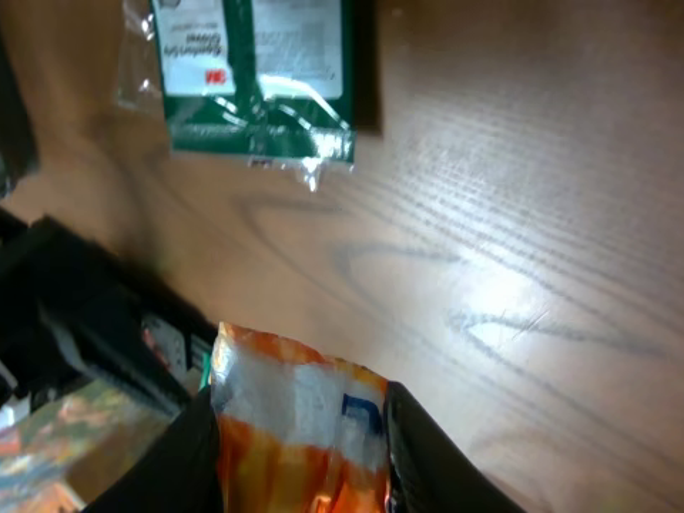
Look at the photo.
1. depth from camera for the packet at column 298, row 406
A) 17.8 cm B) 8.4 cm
B)
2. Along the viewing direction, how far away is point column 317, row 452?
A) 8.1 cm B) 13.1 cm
A)
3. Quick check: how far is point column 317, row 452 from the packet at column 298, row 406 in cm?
0.8 cm.
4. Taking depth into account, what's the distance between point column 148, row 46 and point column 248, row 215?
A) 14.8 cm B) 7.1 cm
A)
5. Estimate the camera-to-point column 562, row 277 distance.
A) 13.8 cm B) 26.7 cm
B)
